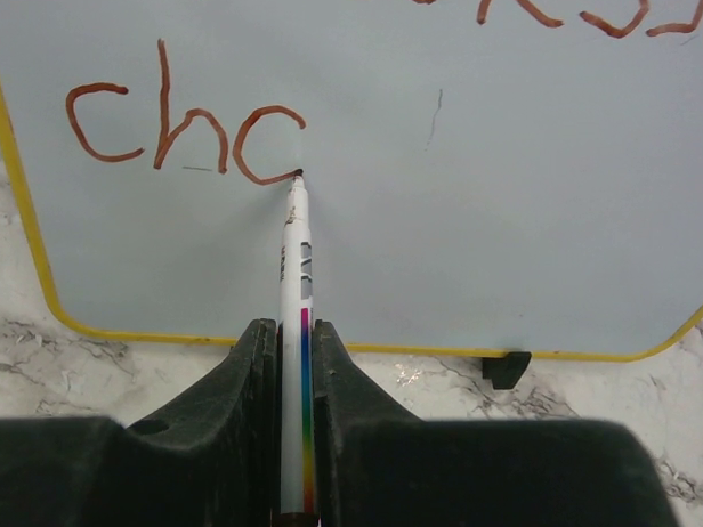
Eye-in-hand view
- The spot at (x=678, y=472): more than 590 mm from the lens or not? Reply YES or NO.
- NO
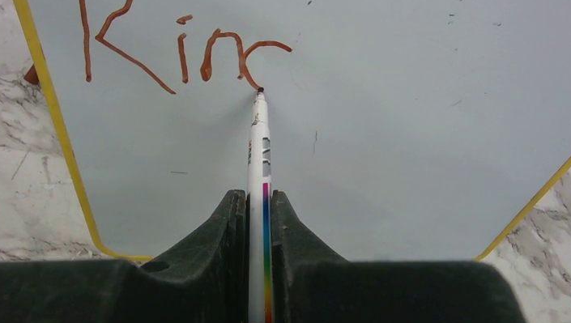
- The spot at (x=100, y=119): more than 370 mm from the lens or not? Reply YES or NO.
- NO
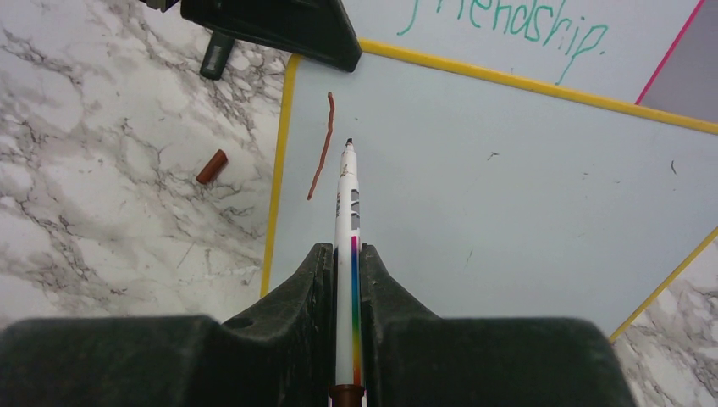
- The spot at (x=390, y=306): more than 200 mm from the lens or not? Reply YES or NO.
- NO
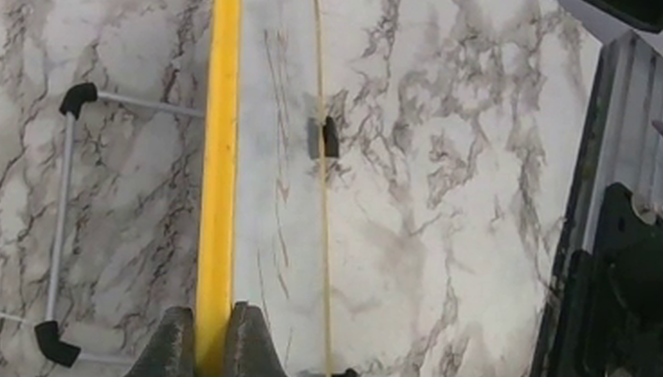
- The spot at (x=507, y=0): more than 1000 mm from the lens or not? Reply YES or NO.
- NO
